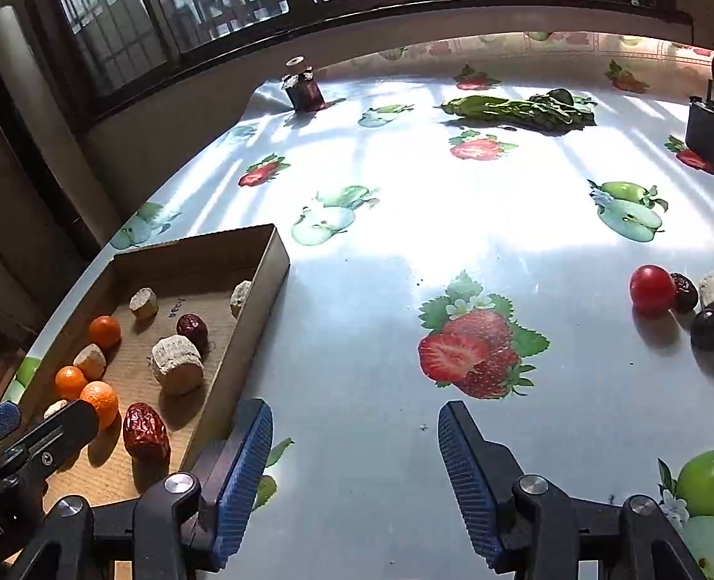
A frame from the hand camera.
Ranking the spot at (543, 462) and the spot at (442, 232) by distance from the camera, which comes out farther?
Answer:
spot at (442, 232)
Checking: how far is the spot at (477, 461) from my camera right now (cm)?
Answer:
8.3
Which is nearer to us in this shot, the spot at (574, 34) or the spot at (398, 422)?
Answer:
spot at (398, 422)
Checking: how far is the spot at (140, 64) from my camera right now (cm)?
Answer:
147.6
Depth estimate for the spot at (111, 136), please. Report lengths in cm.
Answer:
154.0
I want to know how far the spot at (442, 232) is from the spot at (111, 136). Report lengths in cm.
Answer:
192.9
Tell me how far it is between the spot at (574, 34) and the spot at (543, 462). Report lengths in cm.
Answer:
65.3
